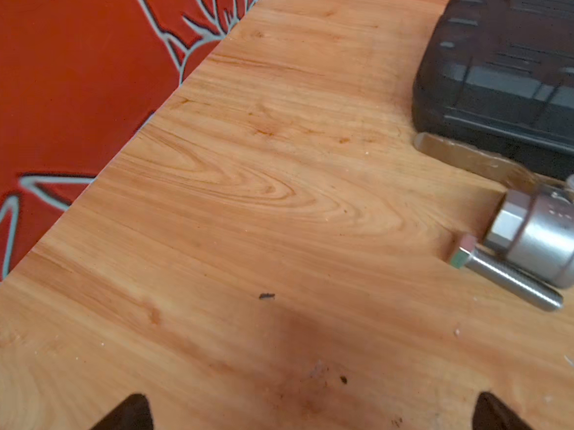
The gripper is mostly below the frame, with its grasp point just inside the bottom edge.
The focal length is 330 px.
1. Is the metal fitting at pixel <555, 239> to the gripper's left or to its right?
right
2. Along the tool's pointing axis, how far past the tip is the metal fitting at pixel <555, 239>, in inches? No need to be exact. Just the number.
4
